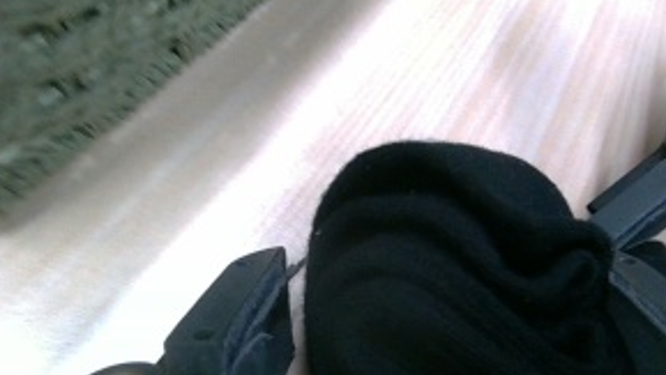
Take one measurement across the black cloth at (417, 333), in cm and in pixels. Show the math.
Real span ≈ 5.1 cm
Opposite edges: (307, 336), (614, 329)
Span in the image = √((614 - 307)² + (336 - 329)²) = 307 px
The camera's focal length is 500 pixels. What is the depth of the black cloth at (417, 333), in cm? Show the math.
Depth = focal length × real span / span in the image = 500 × 5.1 / 307 = 8.3 cm
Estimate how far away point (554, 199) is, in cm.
9.2
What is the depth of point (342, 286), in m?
0.08
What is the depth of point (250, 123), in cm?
12.5
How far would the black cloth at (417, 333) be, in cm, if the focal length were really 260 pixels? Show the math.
Depth = focal length × real span / span in the image = 260 × 5.1 / 307 = 4.3 cm
